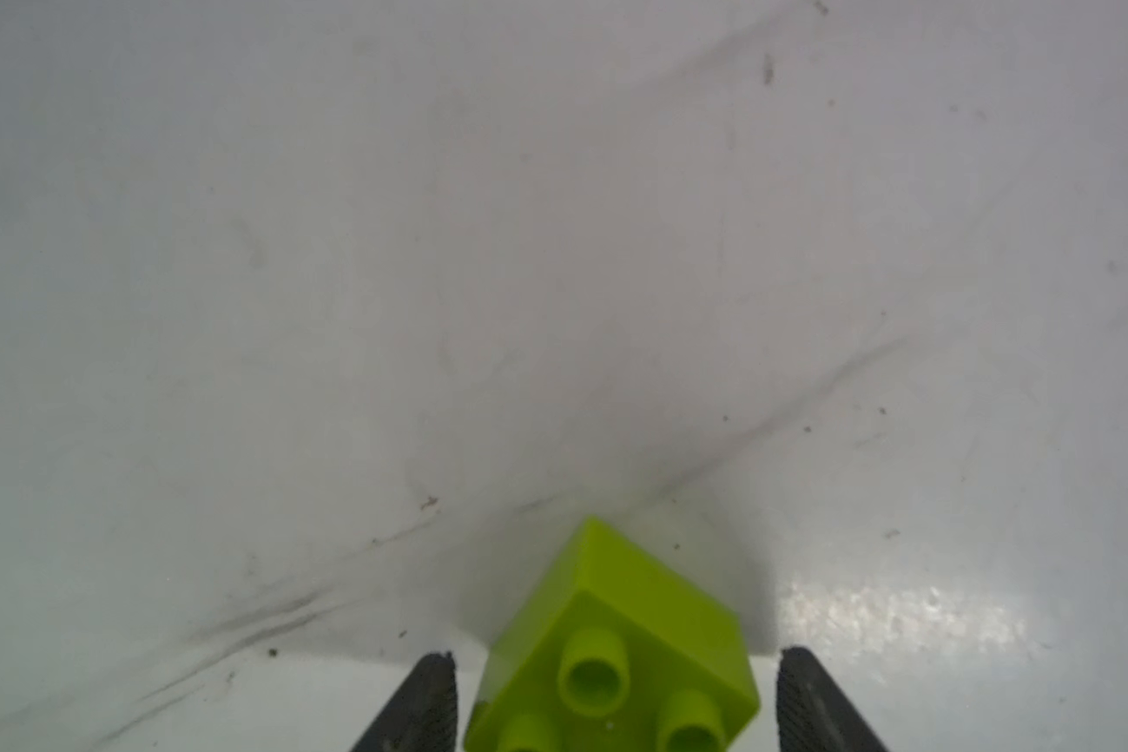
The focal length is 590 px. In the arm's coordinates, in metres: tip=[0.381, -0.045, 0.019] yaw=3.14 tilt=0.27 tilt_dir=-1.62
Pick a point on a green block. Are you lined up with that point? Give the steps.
Green block: at (617, 696)
Spot straight below the gripper: (605, 673)
Offset right in the image ≈ 0.001 m
Offset up in the image ≈ 0.016 m (measured in the arm's xy plane; from this camera angle, the point appears below the landing spot)
Image right, in the arm's axes = (cos(yaw), sin(yaw)) = (cos(3.14), sin(3.14)) = (-1.000, 0.002)
Image up, in the arm's axes = (-sin(yaw), cos(yaw)) = (-0.002, -1.000)
Move = offset right × image right + offset up × image up = 0.001 × (-1.000, 0.002) + 0.016 × (-0.002, -1.000) = (-0.001, -0.016) m
Goal = tip + move = (0.381, -0.045) + (-0.001, -0.016) = (0.380, -0.061) m
Distance to move = √((-0.001)² + (-0.016)²) = 0.016 m
Lined up (within 0.02 m)? 0.016 < 0.02, so yes
